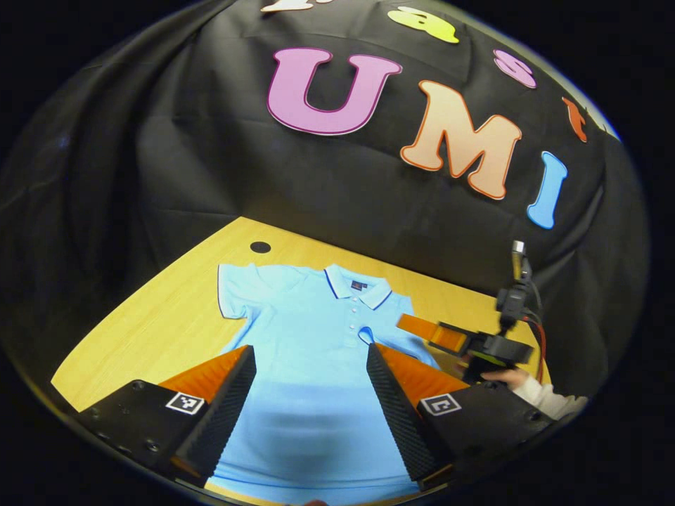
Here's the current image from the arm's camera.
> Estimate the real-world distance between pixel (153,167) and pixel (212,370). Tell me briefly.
~740 mm
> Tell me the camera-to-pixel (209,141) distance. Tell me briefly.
Its depth is about 482 mm.
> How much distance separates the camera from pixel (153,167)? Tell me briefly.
I'd say 480 mm.
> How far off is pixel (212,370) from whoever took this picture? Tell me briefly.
Maybe 96 mm.
